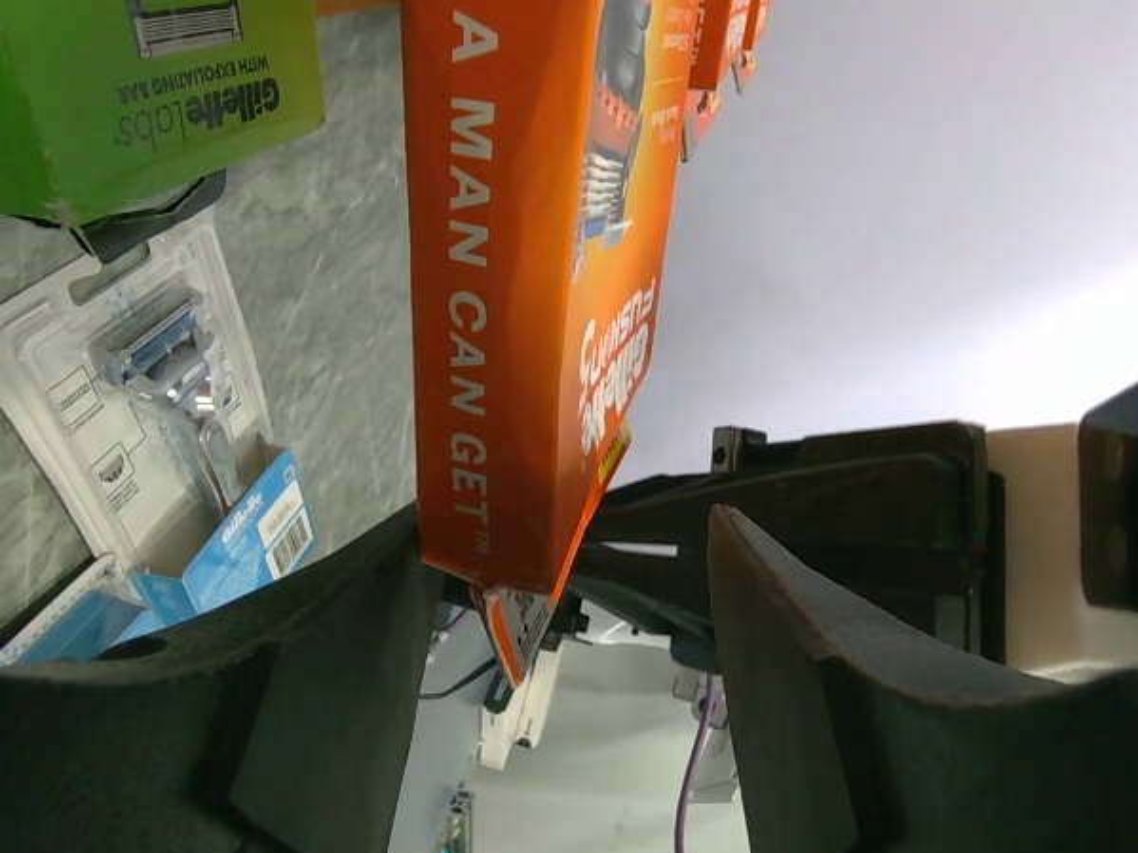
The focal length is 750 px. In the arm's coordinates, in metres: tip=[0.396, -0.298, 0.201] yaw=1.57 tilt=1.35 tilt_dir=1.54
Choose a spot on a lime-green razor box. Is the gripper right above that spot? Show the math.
Lime-green razor box: pixel (145, 78)
Spot straight below the gripper: (575, 518)
Offset right in the picture: about 0.051 m, ignoring height (the point only appears left of the landing spot because of the viewpoint)
Offset up in the picture: about 0.053 m
Picture right, in the arm's axes = (cos(yaw), sin(yaw)) = (cos(1.57), sin(1.57)) = (0.001, 1.000)
Picture up, in the arm's axes = (-sin(yaw), cos(yaw)) = (-1.000, 0.001)
Move = offset right * picture right + offset up * picture up = 0.051 * (0.001, 1.000) + 0.053 * (-1.000, 0.001) = (-0.053, 0.051) m
Goal = tip + move = (0.396, -0.298) + (-0.053, 0.051) = (0.343, -0.247) m
Length of the move = sqrt((-0.053)^2 + 0.051^2) = 0.074 m
Lined up (within 0.02 m)? 0.074 >= 0.02, so no
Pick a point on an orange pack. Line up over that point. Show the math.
Orange pack: pixel (546, 75)
Spot straight below the gripper: (575, 518)
Offset right in the picture: about 0.006 m, ignoring height (the point only appears left of the landing spot because of the viewpoint)
Offset up in the picture: about 0.087 m
Picture right, in the arm's axes = (cos(yaw), sin(yaw)) = (cos(1.57), sin(1.57)) = (0.001, 1.000)
Picture up, in the arm's axes = (-sin(yaw), cos(yaw)) = (-1.000, 0.001)
Move = offset right * picture right + offset up * picture up = 0.006 * (0.001, 1.000) + 0.087 * (-1.000, 0.001) = (-0.087, 0.006) m
Goal = tip + move = (0.396, -0.298) + (-0.087, 0.006) = (0.309, -0.292) m
Length of the move = sqrt((-0.087)^2 + 0.006^2) = 0.087 m
Lined up before the move (within 0.02 m)? 0.087 >= 0.02, so no
